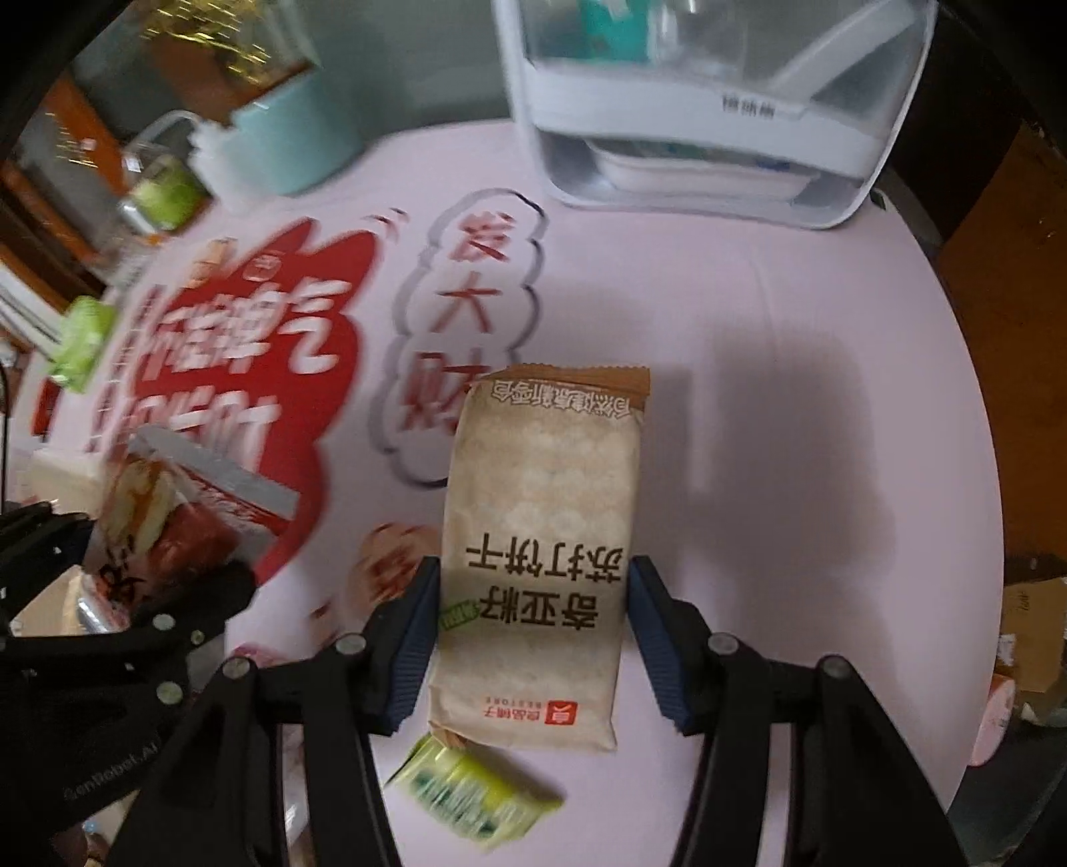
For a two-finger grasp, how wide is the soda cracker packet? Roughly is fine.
5 cm
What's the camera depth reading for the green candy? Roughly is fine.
13 cm
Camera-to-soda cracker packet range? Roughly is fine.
11 cm
